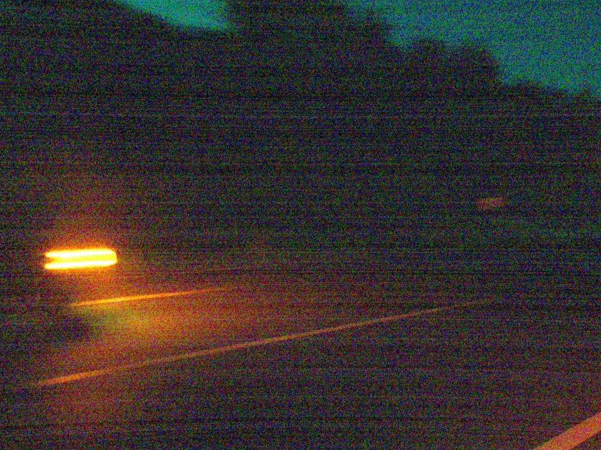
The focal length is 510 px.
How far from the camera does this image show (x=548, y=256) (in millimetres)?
16158

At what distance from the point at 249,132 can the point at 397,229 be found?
348 inches

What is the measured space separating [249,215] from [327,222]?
3111 millimetres

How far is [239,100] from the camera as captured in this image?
86.0 ft

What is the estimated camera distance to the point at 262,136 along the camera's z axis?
25.5m

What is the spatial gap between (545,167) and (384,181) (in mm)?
19058

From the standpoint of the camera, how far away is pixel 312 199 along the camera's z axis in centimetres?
2344

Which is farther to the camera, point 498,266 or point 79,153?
point 79,153

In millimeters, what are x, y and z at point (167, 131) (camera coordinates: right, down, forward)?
(-5951, -4069, 23534)

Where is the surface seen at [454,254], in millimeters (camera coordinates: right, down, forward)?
(5255, 972, 17115)

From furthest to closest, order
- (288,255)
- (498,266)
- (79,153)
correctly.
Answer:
(79,153), (288,255), (498,266)

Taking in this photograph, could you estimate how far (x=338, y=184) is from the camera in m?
25.1

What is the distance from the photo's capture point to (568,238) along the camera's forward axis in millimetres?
25400

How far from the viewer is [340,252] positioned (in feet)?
55.5

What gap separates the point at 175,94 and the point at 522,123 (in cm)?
2531

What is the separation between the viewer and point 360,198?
2533cm

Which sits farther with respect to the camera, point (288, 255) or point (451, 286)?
point (288, 255)

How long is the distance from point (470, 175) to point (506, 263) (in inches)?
753

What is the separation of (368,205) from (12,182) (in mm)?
14323

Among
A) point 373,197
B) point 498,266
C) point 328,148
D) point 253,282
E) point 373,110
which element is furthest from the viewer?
point 373,110

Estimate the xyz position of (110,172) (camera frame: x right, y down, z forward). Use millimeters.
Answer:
(-6823, -1860, 19177)

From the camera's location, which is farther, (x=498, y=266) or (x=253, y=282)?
(x=498, y=266)

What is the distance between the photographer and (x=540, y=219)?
29.0m
